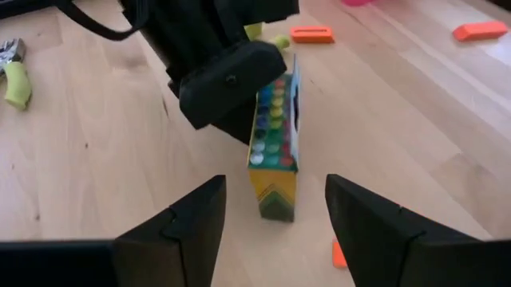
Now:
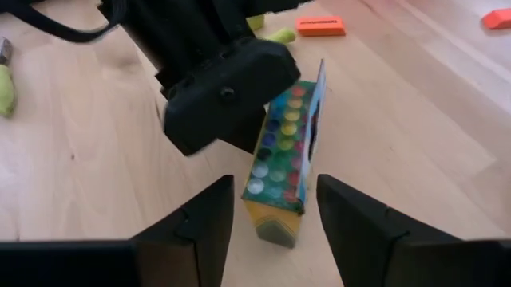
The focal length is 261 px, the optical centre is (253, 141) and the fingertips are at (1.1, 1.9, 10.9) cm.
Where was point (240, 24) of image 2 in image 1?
[239, 31]
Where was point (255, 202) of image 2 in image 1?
[257, 170]
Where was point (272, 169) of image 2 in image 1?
[268, 144]
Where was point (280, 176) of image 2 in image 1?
[275, 148]
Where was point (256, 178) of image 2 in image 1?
[256, 152]
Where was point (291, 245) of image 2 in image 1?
[290, 219]
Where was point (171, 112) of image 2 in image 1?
[187, 92]
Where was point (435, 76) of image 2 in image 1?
[412, 80]
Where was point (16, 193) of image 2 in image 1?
[34, 177]
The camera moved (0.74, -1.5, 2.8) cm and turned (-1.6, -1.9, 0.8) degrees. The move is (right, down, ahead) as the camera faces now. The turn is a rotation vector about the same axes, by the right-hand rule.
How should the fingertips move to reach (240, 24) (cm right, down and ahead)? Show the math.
In image 1: (239, 31)
Lens distortion: small
With the camera's turn undone = (239, 31) rotated by (1.6, 1.9, -0.8) degrees = (246, 23)
Parallax in x = 246 − 240 = 6 px, too small to triangulate
Depth by eye ≈ 14.6 cm
Right of the camera = (x − centre x) × depth ÷ focal length = (240 − 253) × 14.6 ÷ 261 = -0.7 cm
Down from the camera = (y − centre y) × depth ÷ focal length = (24 − 141) × 14.6 ÷ 261 = -6.5 cm
Offset = (right, down, depth) − fingertips = (-0.7, -6.5, 14.6) − (1.1, 1.9, 10.9) = (-1.8, -8.4, 3.7) cm
Between the fingers? no
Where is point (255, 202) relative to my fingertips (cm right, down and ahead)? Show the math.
In image 1: (257, 170)
Lens distortion: small
With the camera's turn undone = (257, 170) rotated by (1.6, 1.9, -0.8) degrees = (266, 163)
Parallax in y = 163 − 202 = -39 px
Pixels from centre = 163 − 141 = 22 px
Depth = (focal length × move down − pixels from centre × move ahead) ÷ parallax = (261 × (-1.5) − 22 × 2.8) ÷ (-39) = (-391.5 − 61.6) ÷ (-39) = -453.1 ÷ (-39) = 11.6 cm
Right of the camera = (x − centre x) × depth ÷ focal length = (255 − 253) × 11.6 ÷ 261 = 0.1 cm
Down from the camera = (y − centre y) × depth ÷ focal length = (202 − 141) × 11.6 ÷ 261 = 2.7 cm
Offset = (right, down, depth) − fingertips = (0.1, 2.7, 11.6) − (1.1, 1.9, 10.9) = (-1.0, 0.8, 0.7) cm
Between the fingers? maybe
